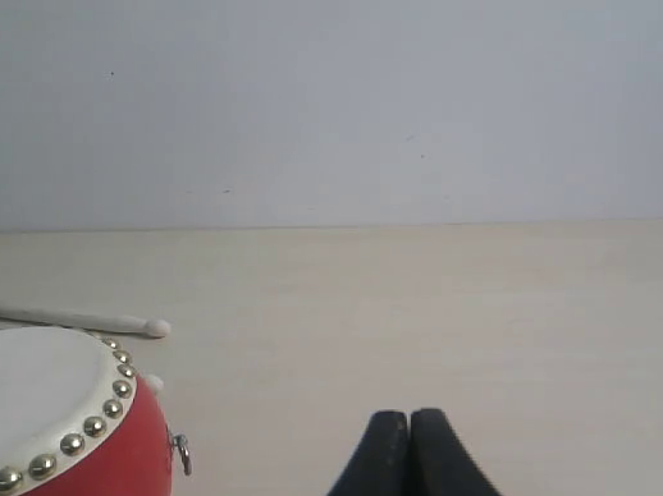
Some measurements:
Q: How much further along its pointing direction must the tool tip go to reach the level of the red drum?
A: 4.9 in
Q: Should you shift left or right to be lined up with the red drum?
A: left
